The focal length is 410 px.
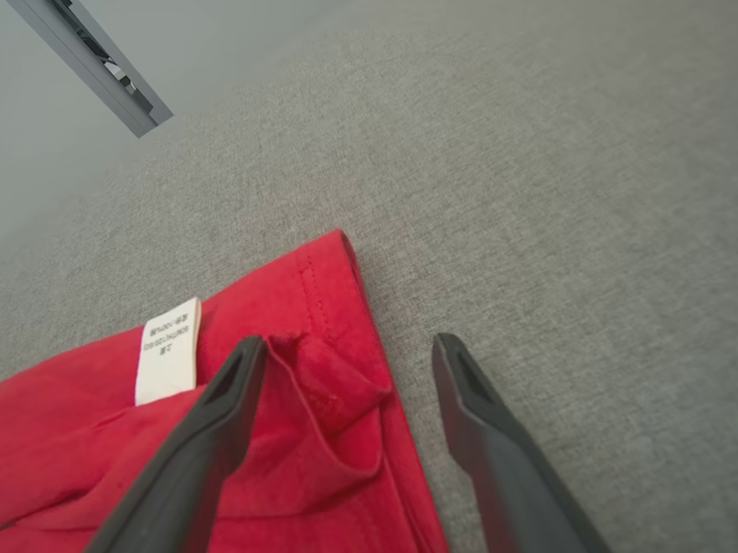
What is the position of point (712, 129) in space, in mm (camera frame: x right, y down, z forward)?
(99, -43, 126)

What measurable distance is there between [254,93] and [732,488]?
0.998 ft

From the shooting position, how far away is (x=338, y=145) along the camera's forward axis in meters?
0.190

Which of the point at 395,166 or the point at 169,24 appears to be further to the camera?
the point at 169,24

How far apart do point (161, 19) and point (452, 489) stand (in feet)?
2.261

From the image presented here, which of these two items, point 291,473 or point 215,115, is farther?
point 215,115

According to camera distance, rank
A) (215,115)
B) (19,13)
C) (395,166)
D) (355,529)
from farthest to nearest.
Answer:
(19,13)
(215,115)
(395,166)
(355,529)

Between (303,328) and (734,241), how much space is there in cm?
11.1

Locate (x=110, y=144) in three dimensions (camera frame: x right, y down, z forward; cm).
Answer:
(-41.1, -21.1, 64.6)

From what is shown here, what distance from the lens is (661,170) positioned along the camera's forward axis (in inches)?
4.89

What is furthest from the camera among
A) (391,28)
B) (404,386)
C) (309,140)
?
(391,28)

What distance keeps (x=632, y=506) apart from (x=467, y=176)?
107 mm

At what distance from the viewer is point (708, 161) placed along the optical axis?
12.0cm

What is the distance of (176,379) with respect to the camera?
0.395 feet

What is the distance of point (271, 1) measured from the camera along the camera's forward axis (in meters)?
0.580

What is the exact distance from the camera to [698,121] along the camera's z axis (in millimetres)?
130

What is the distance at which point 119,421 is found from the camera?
0.414ft

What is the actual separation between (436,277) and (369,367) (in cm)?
3.7

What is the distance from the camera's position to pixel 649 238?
0.370 ft

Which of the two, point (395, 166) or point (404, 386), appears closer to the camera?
point (404, 386)

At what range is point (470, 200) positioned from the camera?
14.2cm

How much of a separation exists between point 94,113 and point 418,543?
0.745m

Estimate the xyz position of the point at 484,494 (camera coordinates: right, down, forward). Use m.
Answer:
(0.020, 0.038, 0.071)
